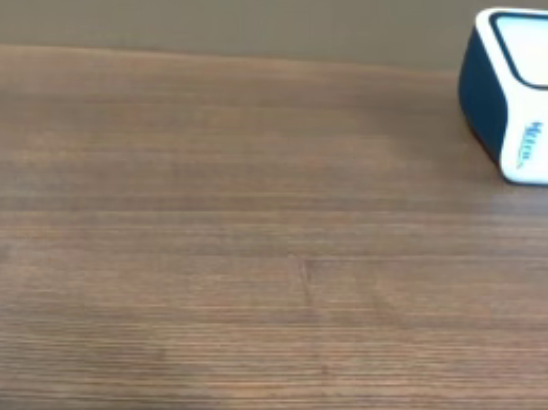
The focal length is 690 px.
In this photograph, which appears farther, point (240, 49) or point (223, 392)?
point (240, 49)

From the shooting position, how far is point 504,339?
1.202 feet

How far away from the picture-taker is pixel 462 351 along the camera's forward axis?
0.36m

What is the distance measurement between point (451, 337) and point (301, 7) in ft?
1.14

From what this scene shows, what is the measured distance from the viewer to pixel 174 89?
1.817 ft

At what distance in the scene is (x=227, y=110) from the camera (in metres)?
0.53

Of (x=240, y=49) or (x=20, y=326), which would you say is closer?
(x=20, y=326)

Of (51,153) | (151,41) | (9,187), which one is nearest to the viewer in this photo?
(9,187)

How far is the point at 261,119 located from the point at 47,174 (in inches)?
6.76

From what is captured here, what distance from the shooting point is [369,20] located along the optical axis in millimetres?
617

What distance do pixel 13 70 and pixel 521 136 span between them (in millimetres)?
394

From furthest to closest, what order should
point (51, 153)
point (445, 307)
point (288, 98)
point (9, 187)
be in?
1. point (288, 98)
2. point (51, 153)
3. point (9, 187)
4. point (445, 307)

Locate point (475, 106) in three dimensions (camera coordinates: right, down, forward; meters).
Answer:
(0.152, -0.076, 0.529)

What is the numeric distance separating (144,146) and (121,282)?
0.14 meters

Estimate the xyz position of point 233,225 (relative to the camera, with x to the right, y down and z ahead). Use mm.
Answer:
(-25, 11, 419)

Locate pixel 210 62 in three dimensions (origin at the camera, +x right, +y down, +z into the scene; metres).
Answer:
(-0.057, -0.128, 0.603)

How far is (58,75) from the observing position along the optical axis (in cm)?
55.2

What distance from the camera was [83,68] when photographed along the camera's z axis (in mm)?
565

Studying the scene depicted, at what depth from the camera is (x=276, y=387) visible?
1.060ft

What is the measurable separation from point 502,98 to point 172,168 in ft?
0.75

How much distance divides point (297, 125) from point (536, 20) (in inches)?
7.71

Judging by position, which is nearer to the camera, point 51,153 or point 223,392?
point 223,392

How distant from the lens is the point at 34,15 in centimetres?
58.2
